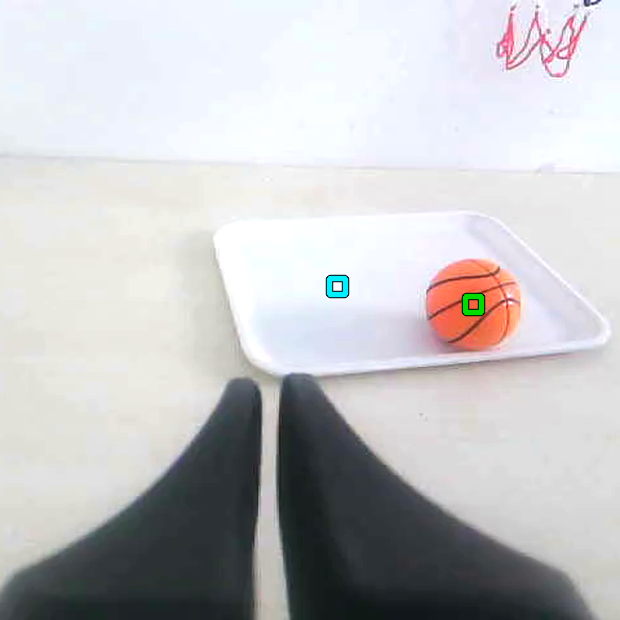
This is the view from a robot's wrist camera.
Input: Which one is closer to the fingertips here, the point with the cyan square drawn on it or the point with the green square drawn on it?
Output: Given the point with the cyan square drawn on it and the point with the green square drawn on it, the closer one to the gripper is the point with the green square drawn on it.
